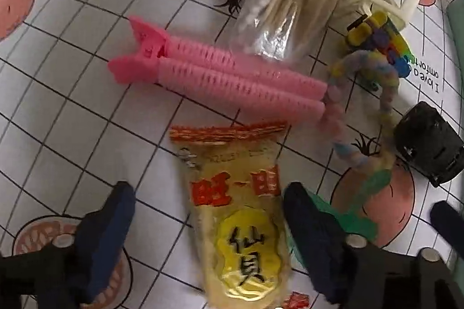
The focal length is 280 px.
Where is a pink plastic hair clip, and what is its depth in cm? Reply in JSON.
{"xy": [194, 69], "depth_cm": 12.6}
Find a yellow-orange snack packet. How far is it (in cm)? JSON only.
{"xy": [231, 168], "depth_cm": 12.0}
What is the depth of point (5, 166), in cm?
12.8
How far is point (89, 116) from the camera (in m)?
0.139
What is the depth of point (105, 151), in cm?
13.6
